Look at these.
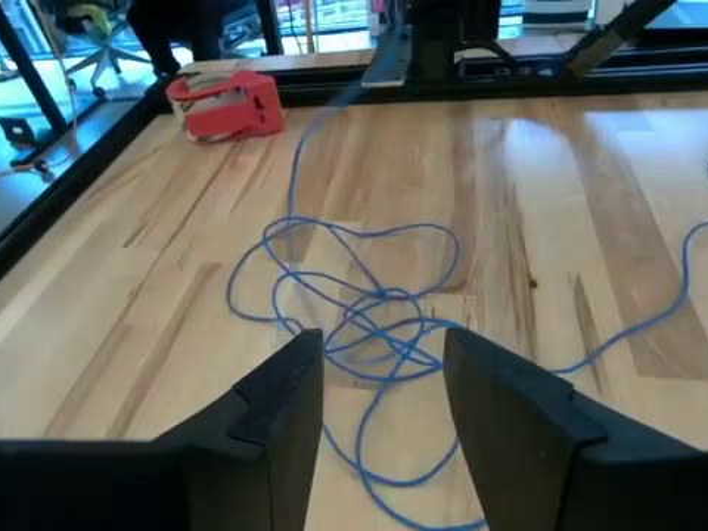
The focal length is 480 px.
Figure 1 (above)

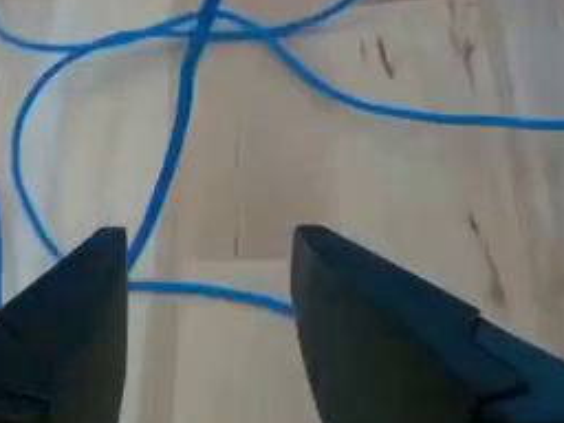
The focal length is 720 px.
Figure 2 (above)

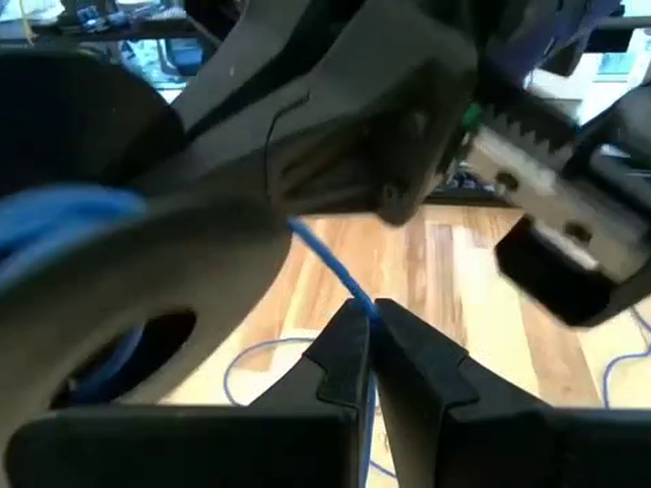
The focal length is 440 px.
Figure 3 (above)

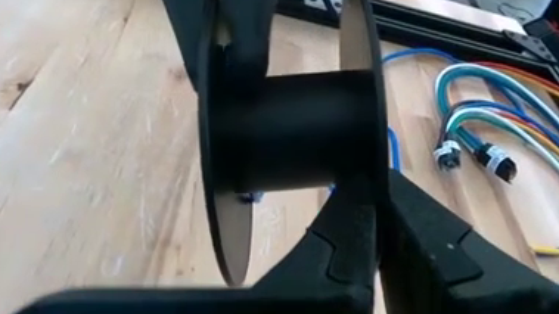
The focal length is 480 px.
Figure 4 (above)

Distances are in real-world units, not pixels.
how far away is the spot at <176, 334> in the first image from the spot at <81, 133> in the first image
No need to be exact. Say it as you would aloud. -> Two hundred eighty-eight centimetres
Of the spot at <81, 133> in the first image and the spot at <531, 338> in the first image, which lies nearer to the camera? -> The spot at <531, 338> in the first image
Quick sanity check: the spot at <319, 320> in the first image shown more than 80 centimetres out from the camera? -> No
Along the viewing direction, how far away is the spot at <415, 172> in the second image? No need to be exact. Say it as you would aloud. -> Twenty centimetres
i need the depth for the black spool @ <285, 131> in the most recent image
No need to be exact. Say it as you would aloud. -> Twelve centimetres
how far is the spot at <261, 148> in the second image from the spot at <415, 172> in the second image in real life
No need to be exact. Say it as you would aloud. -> Four centimetres
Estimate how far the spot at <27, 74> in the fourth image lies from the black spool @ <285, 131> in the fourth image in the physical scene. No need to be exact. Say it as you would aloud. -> Thirty-three centimetres
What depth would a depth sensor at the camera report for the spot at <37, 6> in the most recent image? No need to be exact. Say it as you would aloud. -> Forty-four centimetres
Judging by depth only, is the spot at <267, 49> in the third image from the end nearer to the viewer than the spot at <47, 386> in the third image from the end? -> No
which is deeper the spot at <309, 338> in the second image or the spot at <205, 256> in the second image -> The spot at <205, 256> in the second image
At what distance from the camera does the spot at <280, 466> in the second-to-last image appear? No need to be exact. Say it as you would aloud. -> Four centimetres
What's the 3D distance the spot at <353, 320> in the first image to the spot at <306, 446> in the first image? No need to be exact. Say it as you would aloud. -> Twenty-five centimetres
